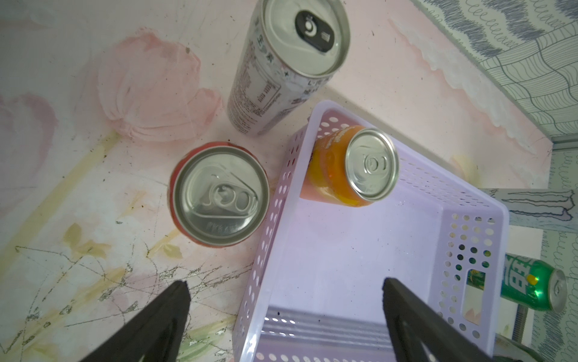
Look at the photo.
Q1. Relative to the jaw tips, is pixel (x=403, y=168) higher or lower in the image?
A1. higher

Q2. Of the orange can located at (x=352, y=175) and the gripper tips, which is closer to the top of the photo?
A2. the orange can located at (x=352, y=175)

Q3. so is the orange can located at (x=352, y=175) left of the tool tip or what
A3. nope

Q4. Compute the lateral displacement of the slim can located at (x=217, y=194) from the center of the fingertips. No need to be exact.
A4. 4 cm to the left

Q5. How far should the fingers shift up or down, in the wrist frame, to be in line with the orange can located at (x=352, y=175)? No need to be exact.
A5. 2 cm up

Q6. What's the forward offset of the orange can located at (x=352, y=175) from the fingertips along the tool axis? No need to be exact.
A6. roughly 8 cm

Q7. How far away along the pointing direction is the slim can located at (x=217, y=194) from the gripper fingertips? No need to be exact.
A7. roughly 4 cm

